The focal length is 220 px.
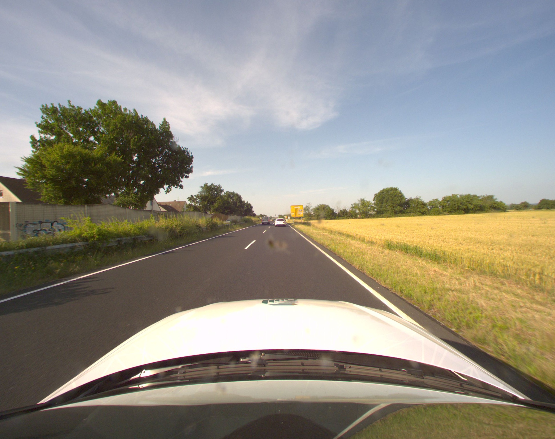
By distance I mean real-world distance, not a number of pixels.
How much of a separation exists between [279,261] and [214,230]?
55.1ft

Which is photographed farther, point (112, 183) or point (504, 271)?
point (112, 183)

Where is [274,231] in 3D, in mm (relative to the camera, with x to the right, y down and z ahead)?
(-354, 1355, 24307)

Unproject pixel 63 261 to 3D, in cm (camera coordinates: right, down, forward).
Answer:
(-703, 136, 718)

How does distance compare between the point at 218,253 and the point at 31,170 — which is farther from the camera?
the point at 31,170

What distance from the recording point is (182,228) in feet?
50.8

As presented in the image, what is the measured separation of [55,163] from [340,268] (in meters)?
29.7

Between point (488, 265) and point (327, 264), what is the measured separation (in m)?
5.50

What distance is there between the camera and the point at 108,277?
18.9 feet

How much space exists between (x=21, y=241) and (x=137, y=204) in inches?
1314

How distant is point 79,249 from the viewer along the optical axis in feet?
26.1

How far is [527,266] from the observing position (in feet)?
21.4

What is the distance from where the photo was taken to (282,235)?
1897cm

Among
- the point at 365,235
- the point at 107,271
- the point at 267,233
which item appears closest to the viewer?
the point at 107,271

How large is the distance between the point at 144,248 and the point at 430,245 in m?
15.1

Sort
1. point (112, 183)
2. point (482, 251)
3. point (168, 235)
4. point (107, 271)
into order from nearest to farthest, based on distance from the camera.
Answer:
1. point (107, 271)
2. point (482, 251)
3. point (168, 235)
4. point (112, 183)

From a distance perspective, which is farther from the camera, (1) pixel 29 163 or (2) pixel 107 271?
(1) pixel 29 163

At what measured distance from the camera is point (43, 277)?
19.6 ft

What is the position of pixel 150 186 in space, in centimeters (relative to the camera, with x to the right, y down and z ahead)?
(-2048, -530, 3510)

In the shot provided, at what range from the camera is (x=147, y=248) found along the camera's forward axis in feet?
35.6

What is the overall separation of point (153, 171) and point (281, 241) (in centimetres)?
2996

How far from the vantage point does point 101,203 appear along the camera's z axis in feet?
91.5

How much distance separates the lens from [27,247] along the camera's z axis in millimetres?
6322
